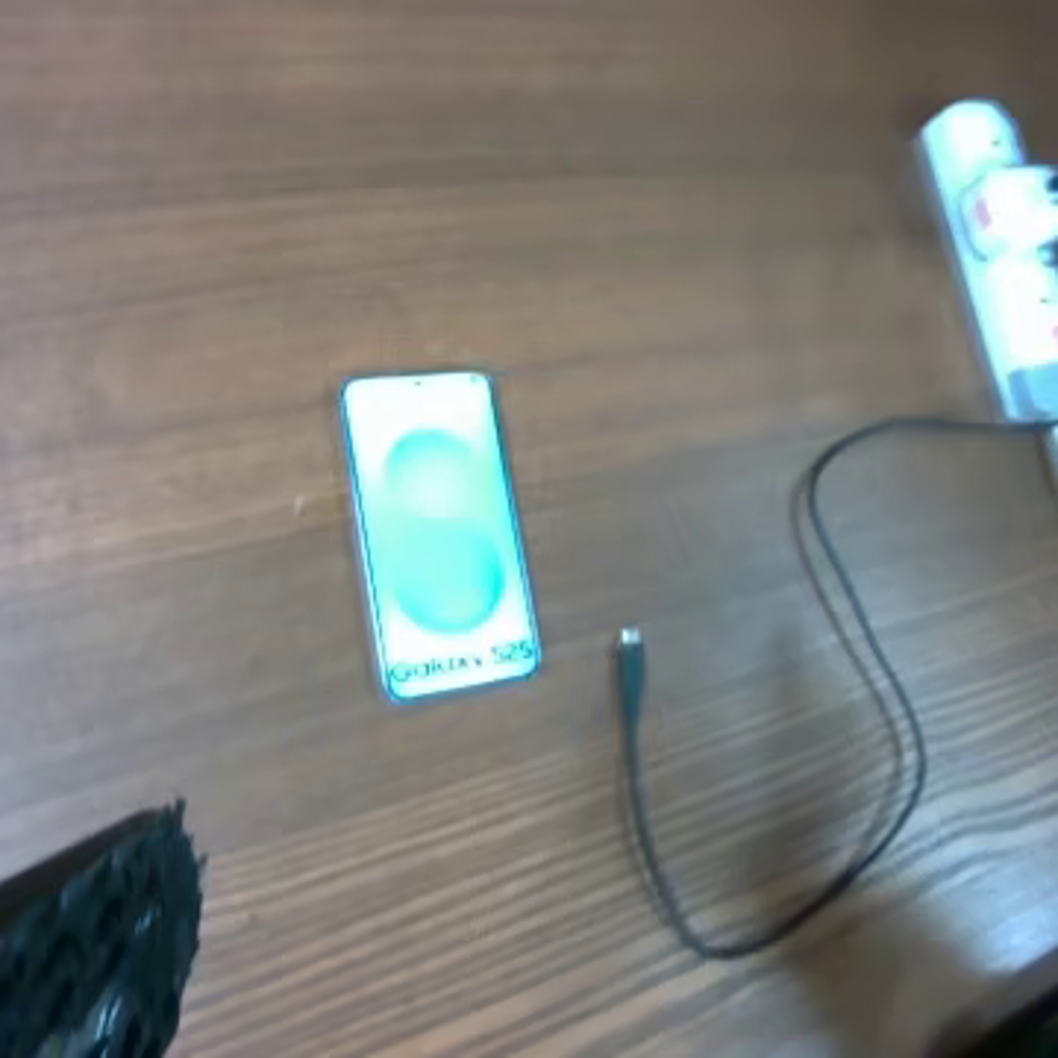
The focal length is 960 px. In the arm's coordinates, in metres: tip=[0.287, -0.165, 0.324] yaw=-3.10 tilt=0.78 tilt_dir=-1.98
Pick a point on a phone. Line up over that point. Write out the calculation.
Phone: pixel (418, 421)
Spot straight below the gripper: (335, 775)
Gap right in the image ≈ 0.023 m
Gap up in the image ≈ 0.157 m
Image right, in the arm's axes = (cos(yaw), sin(yaw)) = (cos(-3.10), sin(-3.10)) = (-0.999, -0.042)
Image up, in the arm's axes = (-sin(yaw), cos(yaw)) = (0.042, -0.999)
Move = gap right × image right + gap up × image up = 0.023 × (-0.999, -0.042) + 0.157 × (0.042, -0.999) = (-0.016, -0.158) m
New position = tip + move = (0.287, -0.165) + (-0.016, -0.158) = (0.271, -0.323) m
Length of the move = √((-0.016)² + (-0.158)²) = 0.159 m
Already lined up (within 0.02 m)? 0.159 ≥ 0.02, so no
